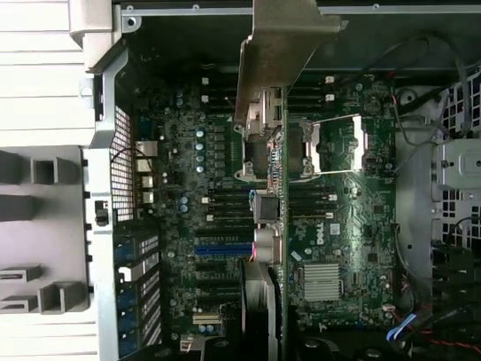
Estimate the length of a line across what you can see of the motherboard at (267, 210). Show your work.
Physical span ~ 29.5 cm
Opposite edges: (150, 221), (394, 199)
Apparent span = sqrt((394 - 150)**2 + (221 - 199)**2) = 245 px
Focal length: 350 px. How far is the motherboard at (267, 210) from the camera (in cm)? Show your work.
Distance = focal length * physical span / apparent span = 350 * 29.5 / 245 = 42.1 cm
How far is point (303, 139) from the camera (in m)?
0.413
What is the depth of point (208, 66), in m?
0.394
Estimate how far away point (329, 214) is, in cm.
40.2
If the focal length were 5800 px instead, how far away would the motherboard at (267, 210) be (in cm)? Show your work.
Distance = focal length * physical span / apparent span = 5800 * 29.5 / 245 = 698.4 cm
